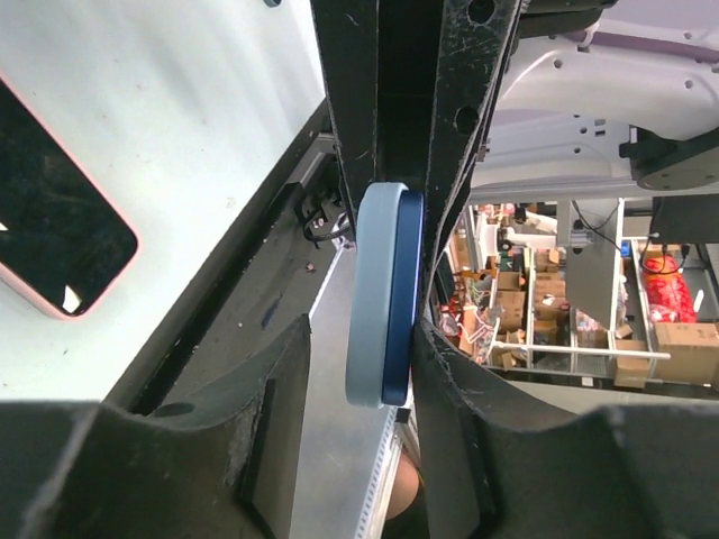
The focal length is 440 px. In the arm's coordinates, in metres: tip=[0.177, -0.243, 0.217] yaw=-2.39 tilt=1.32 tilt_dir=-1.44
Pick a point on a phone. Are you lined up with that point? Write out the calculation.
Phone: at (65, 241)
Where the gripper would land, going straight down: (3, 311)
Gap right in the image: about 0.026 m
Gap up in the image: about 0.040 m
Image right, in the arm's axes = (cos(yaw), sin(yaw)) = (cos(-2.39), sin(-2.39)) = (-0.731, -0.683)
Image up, in the arm's axes = (-sin(yaw), cos(yaw)) = (0.683, -0.731)
Move = gap right * image right + gap up * image up = 0.026 * (-0.731, -0.683) + 0.040 * (0.683, -0.731) = (0.008, -0.047) m
Goal = tip + move = (0.177, -0.243) + (0.008, -0.047) = (0.185, -0.290) m
Length of the move = sqrt(0.008^2 + (-0.047)^2) = 0.048 m
Lined up (within 0.02 m)? 0.048 >= 0.02, so no
